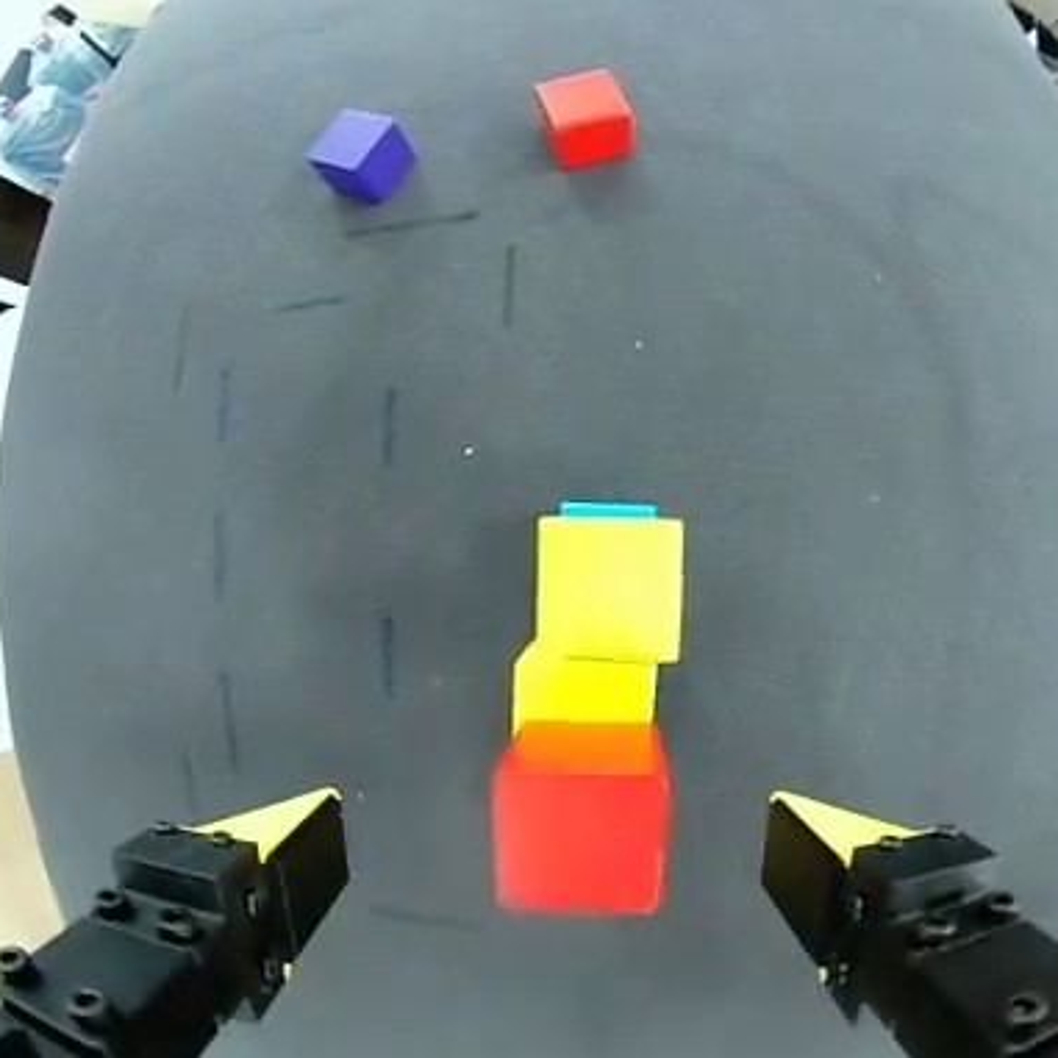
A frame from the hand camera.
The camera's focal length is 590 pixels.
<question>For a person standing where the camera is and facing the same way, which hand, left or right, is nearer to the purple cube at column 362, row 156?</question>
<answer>left</answer>
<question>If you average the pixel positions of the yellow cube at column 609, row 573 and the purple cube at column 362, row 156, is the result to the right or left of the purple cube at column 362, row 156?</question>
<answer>right</answer>
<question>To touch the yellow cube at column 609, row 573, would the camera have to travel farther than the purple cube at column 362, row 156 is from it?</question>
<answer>no</answer>
